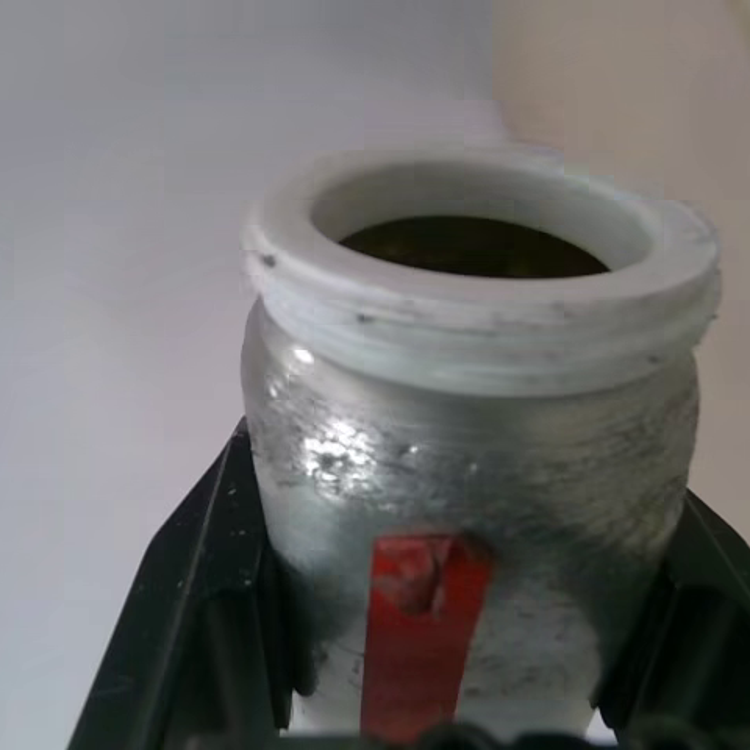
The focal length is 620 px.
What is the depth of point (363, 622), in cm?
6.0
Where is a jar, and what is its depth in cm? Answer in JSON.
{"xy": [505, 410], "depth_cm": 5.2}
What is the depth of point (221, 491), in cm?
7.1
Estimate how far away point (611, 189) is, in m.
0.06
